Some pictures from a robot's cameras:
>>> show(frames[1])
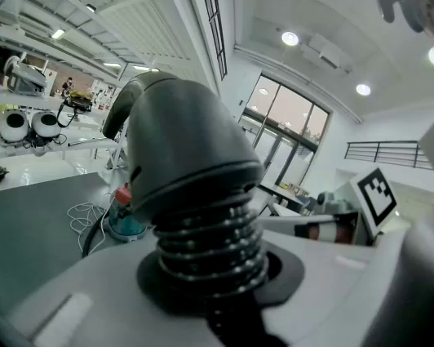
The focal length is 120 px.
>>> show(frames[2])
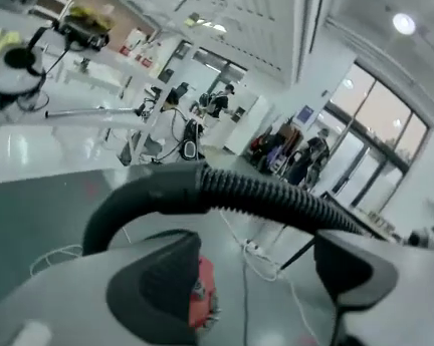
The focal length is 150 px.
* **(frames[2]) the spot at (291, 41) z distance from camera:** 1.77 m
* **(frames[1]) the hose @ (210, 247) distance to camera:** 0.06 m
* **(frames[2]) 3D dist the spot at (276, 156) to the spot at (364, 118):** 2.98 m
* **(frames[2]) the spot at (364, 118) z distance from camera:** 2.86 m
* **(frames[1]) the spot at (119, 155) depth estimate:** 1.68 m
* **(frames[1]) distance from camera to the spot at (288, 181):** 4.78 m
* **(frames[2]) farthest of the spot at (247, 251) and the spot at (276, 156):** the spot at (276, 156)
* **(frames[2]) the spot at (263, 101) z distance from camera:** 3.56 m
